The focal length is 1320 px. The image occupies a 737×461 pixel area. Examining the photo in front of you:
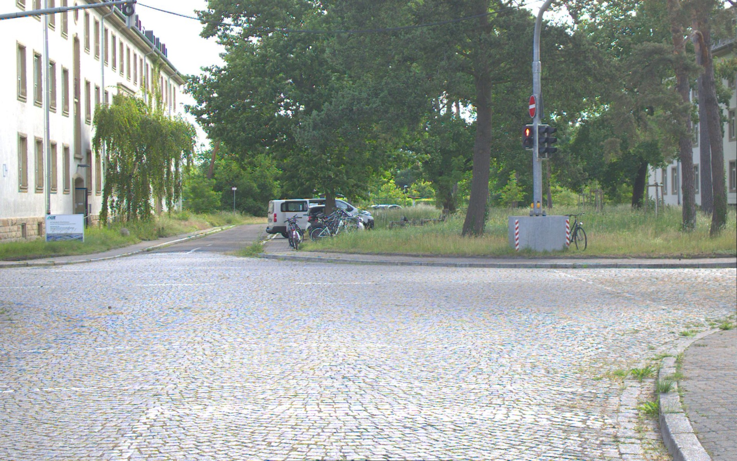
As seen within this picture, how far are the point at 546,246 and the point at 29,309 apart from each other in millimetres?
17790

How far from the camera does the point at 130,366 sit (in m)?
12.3

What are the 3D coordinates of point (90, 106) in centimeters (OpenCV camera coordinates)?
(-1321, -564, 6299)

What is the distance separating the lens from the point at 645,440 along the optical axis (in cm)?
864

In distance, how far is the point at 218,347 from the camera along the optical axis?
1377 centimetres

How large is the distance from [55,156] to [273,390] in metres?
45.6

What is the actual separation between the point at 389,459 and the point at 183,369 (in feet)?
14.7

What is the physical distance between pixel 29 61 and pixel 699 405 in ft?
143

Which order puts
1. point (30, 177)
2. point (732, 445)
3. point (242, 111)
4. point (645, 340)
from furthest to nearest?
1. point (242, 111)
2. point (30, 177)
3. point (645, 340)
4. point (732, 445)

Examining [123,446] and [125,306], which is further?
[125,306]

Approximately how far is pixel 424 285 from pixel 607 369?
11.6 meters

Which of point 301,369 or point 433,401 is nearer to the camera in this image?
point 433,401

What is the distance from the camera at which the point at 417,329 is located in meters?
15.6

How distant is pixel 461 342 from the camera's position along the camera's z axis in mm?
14354

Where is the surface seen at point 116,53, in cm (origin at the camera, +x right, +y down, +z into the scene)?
(-1324, -907, 6975)

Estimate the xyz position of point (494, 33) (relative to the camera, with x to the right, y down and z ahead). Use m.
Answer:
(4.01, -5.94, 40.97)

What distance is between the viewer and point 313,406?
977cm

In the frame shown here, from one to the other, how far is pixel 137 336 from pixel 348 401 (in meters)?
5.70

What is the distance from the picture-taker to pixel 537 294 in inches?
858

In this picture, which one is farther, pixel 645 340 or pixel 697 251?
pixel 697 251

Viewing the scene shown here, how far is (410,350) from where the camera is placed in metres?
13.6

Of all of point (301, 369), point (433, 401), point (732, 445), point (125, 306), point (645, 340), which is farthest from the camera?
point (125, 306)

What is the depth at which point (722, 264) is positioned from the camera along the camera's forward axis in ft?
102
